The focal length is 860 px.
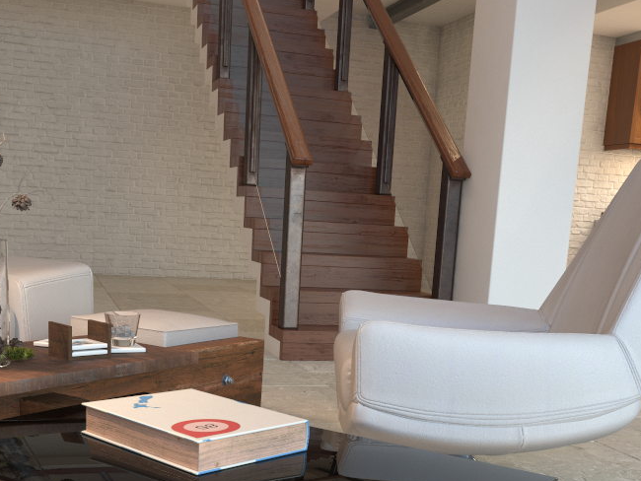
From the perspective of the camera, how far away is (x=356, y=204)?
18.6 ft

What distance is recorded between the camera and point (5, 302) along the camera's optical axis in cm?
188

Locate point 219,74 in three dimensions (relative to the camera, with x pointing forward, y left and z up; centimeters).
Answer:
(645, 72, 116)

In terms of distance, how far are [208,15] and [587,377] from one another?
5689mm

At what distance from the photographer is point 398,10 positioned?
31.9 feet

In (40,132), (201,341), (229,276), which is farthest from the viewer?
(229,276)

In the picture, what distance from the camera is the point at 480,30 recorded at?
15.7 ft

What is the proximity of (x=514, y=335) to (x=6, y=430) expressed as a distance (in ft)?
3.62

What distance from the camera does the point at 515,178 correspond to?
449cm

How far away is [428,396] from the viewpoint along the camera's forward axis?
6.20ft

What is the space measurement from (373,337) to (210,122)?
27.0 ft

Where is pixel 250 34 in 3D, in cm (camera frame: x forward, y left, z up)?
(551, 42, 122)

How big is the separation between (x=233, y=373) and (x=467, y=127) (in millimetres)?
2666

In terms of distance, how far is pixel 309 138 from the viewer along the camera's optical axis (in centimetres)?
607

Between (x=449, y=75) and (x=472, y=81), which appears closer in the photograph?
(x=472, y=81)

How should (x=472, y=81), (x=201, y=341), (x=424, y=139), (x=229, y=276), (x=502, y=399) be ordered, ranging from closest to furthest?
1. (x=502, y=399)
2. (x=201, y=341)
3. (x=472, y=81)
4. (x=424, y=139)
5. (x=229, y=276)

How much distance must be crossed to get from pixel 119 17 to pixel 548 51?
6.15m

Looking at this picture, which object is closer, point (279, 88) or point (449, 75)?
point (279, 88)

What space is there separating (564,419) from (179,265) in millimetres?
8167

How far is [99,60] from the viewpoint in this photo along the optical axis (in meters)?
9.51

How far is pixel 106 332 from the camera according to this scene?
6.86 feet

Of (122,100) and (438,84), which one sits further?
(438,84)

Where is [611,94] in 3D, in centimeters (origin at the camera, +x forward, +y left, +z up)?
(955, -311, 153)
